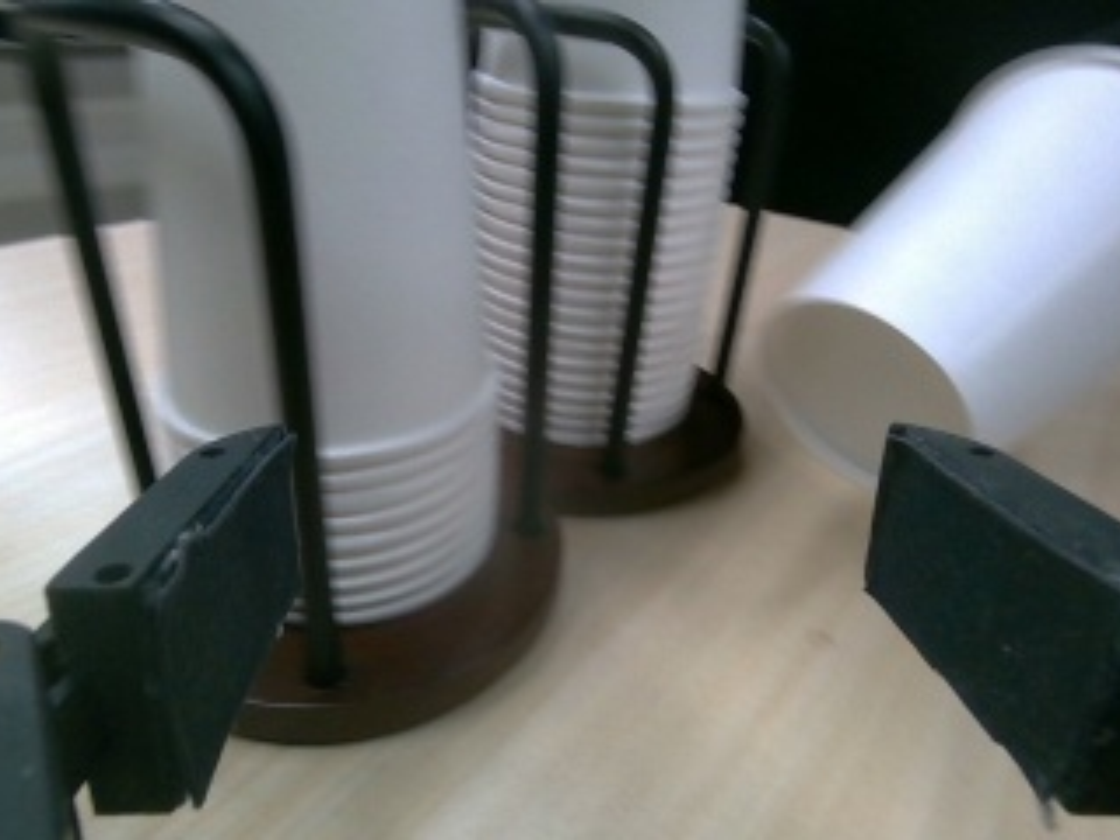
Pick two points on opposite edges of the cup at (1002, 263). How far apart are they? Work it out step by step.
Physical size ≈ 6.0 cm
Edges: (904, 173), (1113, 365)
Size in the image = √((1113 - 904)² + (365 - 173)²) = 284 px
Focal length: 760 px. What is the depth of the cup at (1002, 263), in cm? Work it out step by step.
Depth = focal length · physical size / size in the image = 760 · 6.0 / 284 = 16.1 cm
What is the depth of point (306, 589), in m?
0.139
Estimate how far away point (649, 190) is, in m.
0.179
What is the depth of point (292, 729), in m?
0.148
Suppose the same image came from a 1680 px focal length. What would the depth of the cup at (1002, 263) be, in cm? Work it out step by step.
Depth = focal length · physical size / size in the image = 1680 · 6.0 / 284 = 35.5 cm
